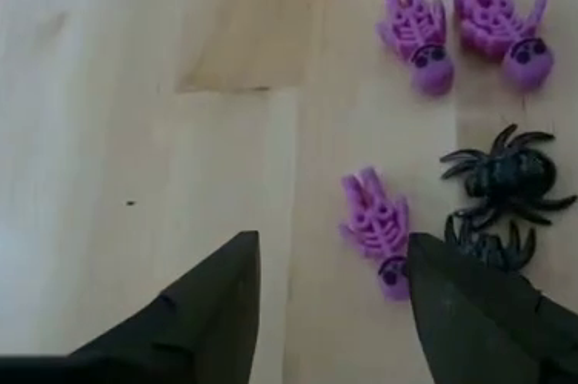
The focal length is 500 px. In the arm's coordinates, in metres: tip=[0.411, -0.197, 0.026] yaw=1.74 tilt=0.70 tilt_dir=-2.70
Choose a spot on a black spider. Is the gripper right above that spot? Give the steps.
Black spider: pixel (512, 171)
Spot straight below the gripper: (351, 268)
Error right in the image ≈ 0.044 m
Error up in the image ≈ 0.024 m
Image right, in the arm's axes = (cos(yaw), sin(yaw)) = (cos(1.74), sin(1.74)) = (-0.168, 0.986)
Image up, in the arm's axes = (-sin(yaw), cos(yaw)) = (-0.986, -0.168)
Move = error right · image right + error up · image up = 0.044 · (-0.168, 0.986) + 0.024 · (-0.986, -0.168) = (-0.031, 0.039) m
Target = tip + move = (0.411, -0.197) + (-0.031, 0.039) = (0.380, -0.158) m
Distance to move = √((-0.031)² + 0.039²) = 0.050 m
Lined up (within 0.02 m)? 0.050 ≥ 0.02, so no
